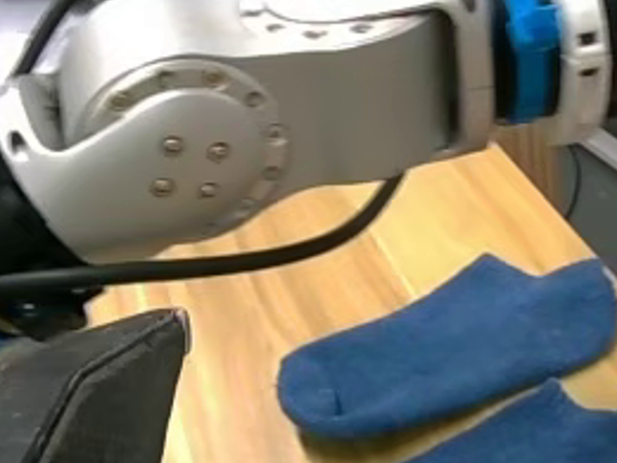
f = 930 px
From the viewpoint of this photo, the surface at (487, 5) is 0.249 metres away.
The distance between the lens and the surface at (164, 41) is 0.234 metres.
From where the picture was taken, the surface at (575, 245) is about 0.505 metres away.
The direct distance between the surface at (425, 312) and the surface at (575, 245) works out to 0.095 metres.
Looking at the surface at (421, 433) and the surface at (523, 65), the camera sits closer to the surface at (523, 65).
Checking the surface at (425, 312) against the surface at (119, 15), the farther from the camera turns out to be the surface at (425, 312).
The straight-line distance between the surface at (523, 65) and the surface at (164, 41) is 0.097 metres.
